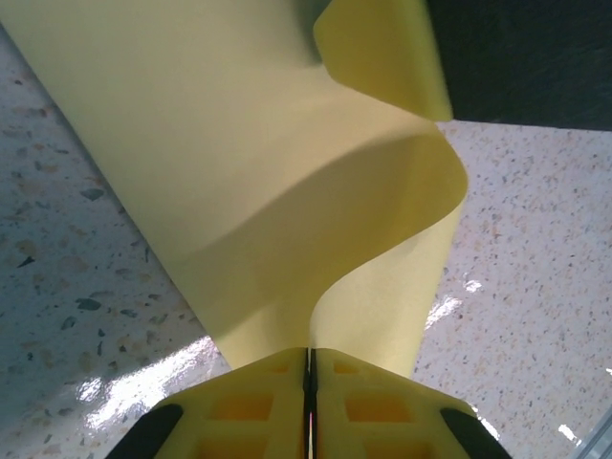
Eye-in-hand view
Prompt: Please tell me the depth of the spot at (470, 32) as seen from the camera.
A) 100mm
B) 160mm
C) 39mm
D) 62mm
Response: D

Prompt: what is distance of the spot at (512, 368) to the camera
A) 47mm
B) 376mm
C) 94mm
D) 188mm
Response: D

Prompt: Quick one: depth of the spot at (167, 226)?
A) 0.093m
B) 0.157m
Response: A

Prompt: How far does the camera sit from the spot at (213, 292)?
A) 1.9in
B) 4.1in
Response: B

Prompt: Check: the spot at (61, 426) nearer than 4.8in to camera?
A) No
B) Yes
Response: B

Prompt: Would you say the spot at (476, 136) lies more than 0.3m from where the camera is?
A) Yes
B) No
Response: B

